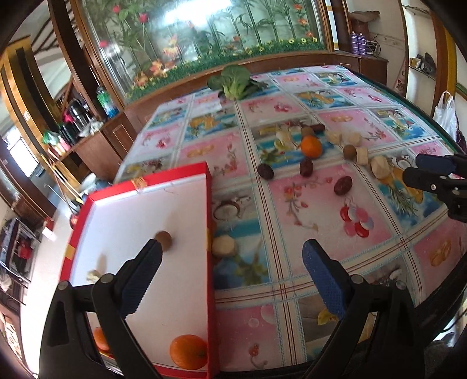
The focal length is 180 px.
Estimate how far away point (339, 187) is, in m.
0.176
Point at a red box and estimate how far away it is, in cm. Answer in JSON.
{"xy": [209, 222], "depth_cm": 18.6}
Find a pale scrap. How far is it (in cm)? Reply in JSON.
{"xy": [93, 275], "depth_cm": 16.0}
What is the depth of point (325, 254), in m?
0.083
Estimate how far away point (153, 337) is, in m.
0.122
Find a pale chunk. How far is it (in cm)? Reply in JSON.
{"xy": [223, 246], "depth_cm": 17.0}
